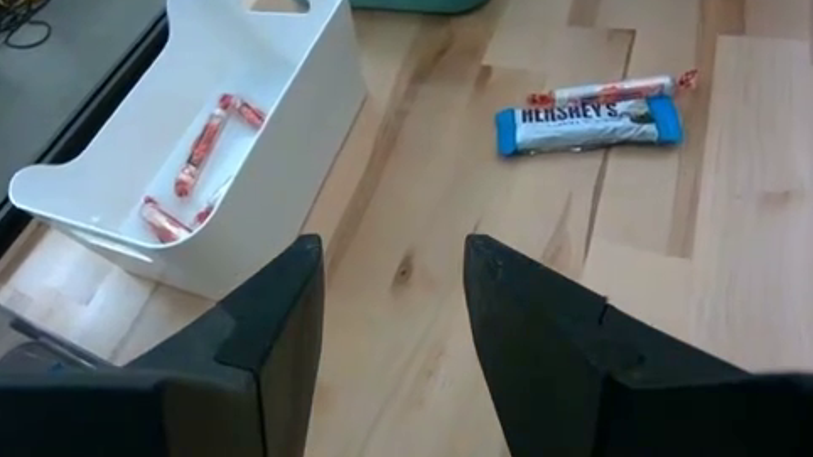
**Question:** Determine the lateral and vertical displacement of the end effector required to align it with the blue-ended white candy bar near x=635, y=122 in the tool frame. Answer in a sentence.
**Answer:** Move 0.143 m right and 0.023 m down.

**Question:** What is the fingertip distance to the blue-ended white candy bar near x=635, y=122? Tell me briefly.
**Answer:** Close to 0.234 m.

